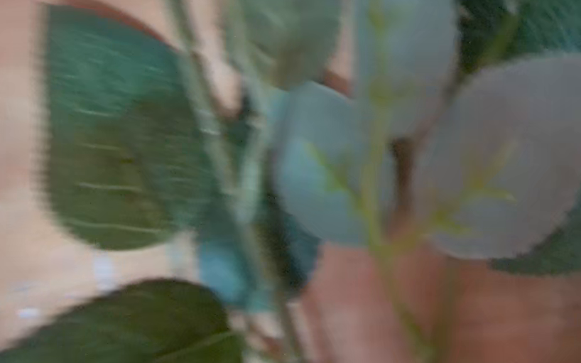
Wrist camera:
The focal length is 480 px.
Tell me whether the point at (300, 51) is closer to the camera than the point at (87, 91). Yes or no?

yes

Tell me whether the point at (433, 338) is closer to the camera than the point at (168, 33). Yes or no?

yes

Tell me whether the point at (189, 238) is closer to the camera than the point at (362, 16). Yes or no?

no

Give me the direct distance from the point at (433, 338) to the point at (87, 91).

about 10.5 cm

depth of the point at (344, 292)

about 11.6 cm

Report the point-to-point distance between the point at (362, 16) and the point at (189, 238).

about 6.8 cm

